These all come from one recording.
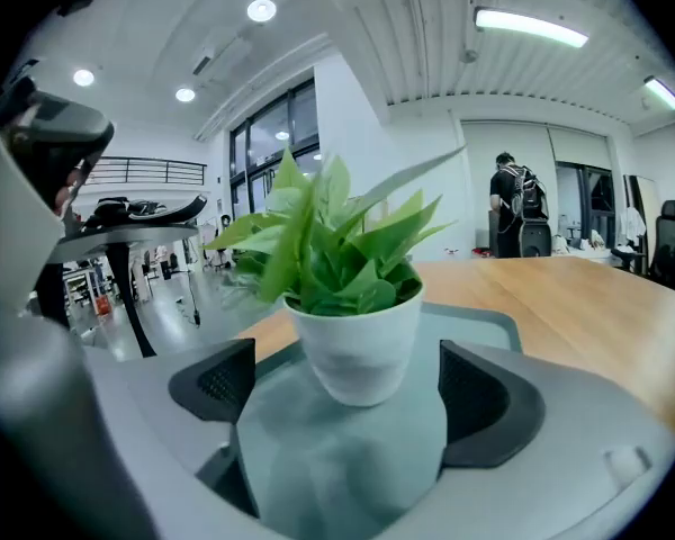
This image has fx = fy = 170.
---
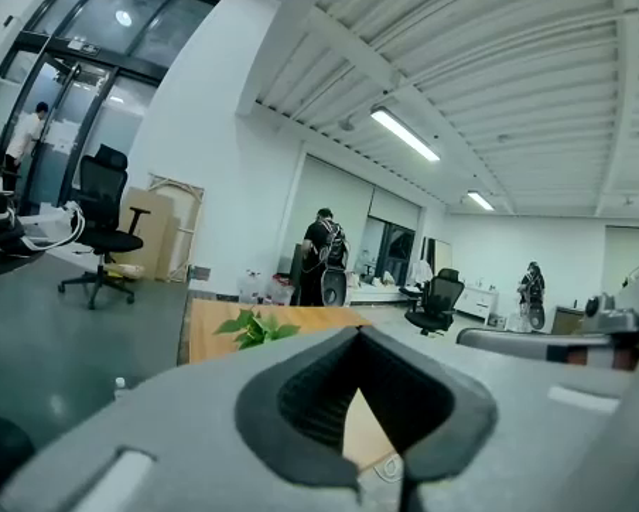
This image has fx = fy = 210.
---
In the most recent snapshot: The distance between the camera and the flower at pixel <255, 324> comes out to 2.1 feet.
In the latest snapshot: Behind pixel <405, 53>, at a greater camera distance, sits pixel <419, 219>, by 12.8 feet.
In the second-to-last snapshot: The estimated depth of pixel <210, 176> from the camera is 14.9 feet.
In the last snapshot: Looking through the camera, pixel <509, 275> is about 12.5 feet away.
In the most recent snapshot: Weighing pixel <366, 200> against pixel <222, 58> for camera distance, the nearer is pixel <222, 58>.
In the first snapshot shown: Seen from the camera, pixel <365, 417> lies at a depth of 0.4 feet.
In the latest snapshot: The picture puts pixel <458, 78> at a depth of 4.2 feet.
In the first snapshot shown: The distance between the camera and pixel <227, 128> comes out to 12.9 feet.
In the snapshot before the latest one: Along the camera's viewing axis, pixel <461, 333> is 0.6 feet out.
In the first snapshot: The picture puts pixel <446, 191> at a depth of 6.9 feet.
